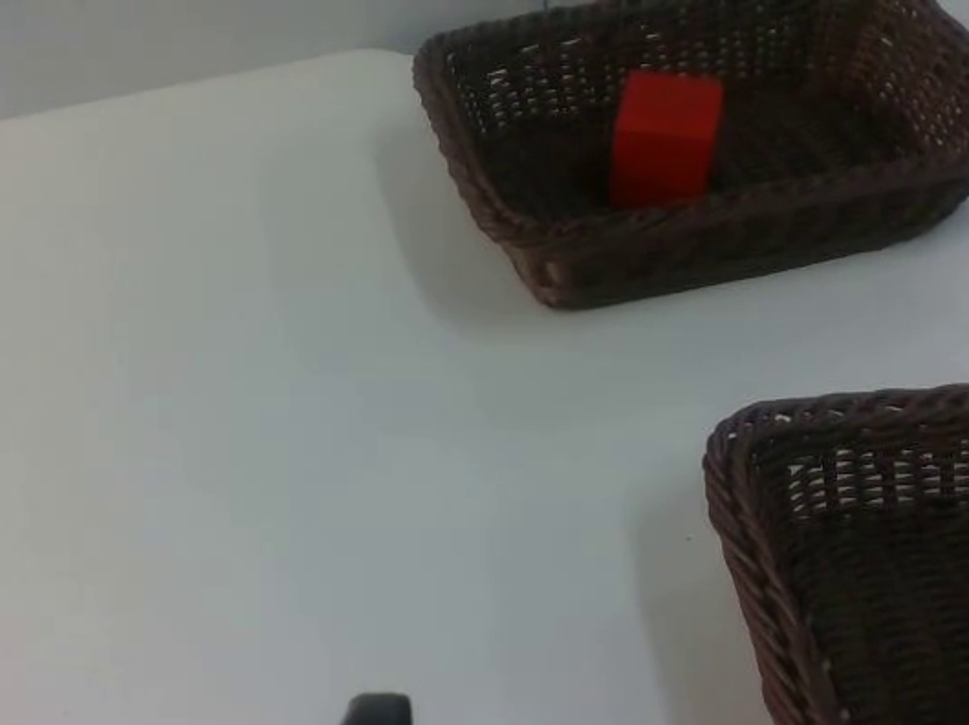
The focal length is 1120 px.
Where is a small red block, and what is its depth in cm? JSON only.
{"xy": [669, 114], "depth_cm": 56.7}
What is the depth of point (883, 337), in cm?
55.6
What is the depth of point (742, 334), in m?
0.563
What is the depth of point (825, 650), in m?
0.434
